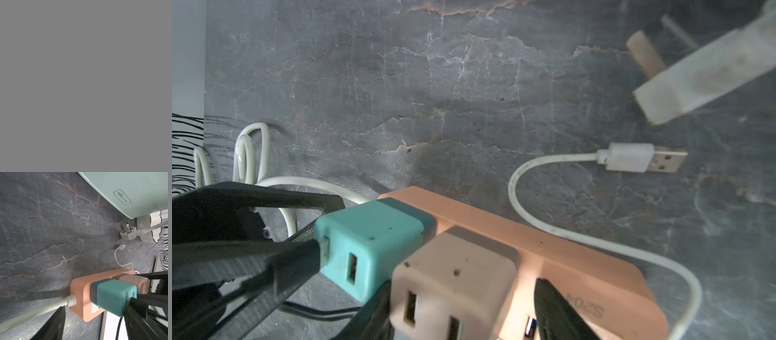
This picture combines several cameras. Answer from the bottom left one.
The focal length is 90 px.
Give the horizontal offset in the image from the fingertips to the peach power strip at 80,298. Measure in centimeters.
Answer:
Approximately 1.8cm left.
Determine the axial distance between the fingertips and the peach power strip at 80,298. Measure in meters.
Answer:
That'd be 0.021m.
